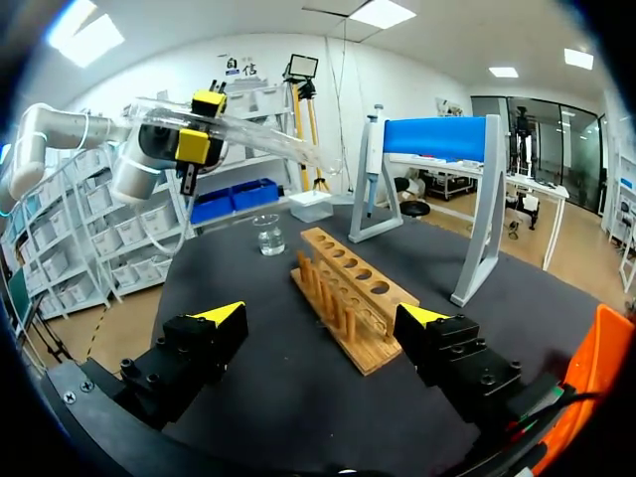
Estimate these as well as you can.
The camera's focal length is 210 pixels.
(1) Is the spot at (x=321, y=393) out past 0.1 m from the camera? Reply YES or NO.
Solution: YES.
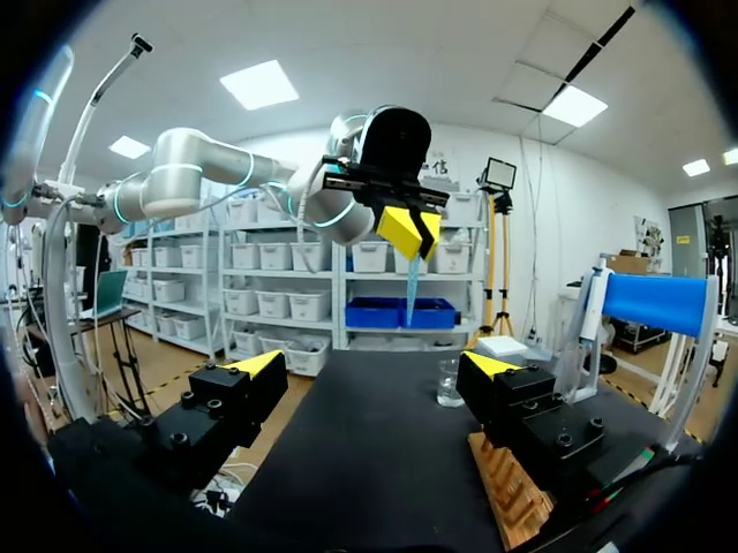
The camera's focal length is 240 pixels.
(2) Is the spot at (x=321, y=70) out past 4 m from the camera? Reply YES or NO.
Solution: NO.
